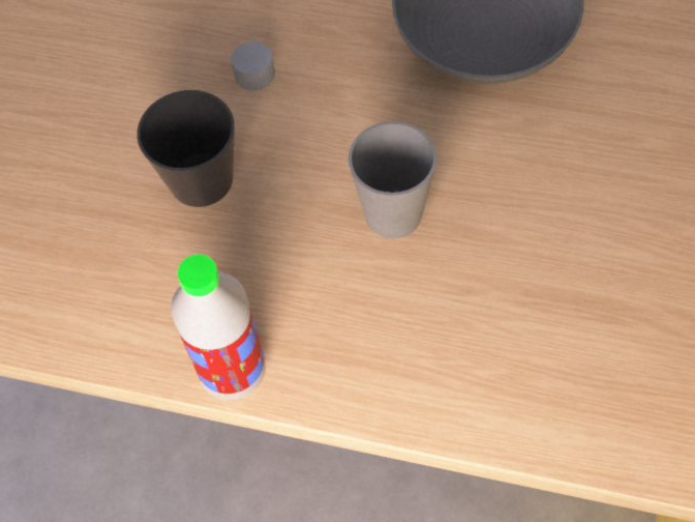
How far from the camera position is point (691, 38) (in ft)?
3.769

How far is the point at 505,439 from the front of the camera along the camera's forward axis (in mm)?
951

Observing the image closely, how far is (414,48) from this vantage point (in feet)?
3.597

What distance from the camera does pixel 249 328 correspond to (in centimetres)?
89.9

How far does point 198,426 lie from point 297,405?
83.1 centimetres

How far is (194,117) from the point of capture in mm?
1065

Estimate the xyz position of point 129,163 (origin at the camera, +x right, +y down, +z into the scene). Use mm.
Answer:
(-222, -99, 1108)

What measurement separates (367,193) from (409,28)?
0.835ft

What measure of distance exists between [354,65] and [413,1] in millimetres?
94

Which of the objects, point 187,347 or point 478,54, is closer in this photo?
point 187,347

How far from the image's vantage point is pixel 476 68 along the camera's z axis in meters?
1.137

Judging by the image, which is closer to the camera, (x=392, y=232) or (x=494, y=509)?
(x=392, y=232)

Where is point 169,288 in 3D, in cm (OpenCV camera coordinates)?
(-17.0, 2.6, 103.8)

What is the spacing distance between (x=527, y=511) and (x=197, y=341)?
956mm

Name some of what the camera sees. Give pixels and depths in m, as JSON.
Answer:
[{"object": "bottle", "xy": [217, 329], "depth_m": 0.861}, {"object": "cup", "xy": [188, 143], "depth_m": 1.091}, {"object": "cap", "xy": [252, 65], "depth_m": 1.124}]

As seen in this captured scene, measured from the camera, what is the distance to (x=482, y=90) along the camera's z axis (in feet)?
3.707

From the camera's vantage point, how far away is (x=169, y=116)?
1.054 metres

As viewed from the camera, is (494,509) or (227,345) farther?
(494,509)
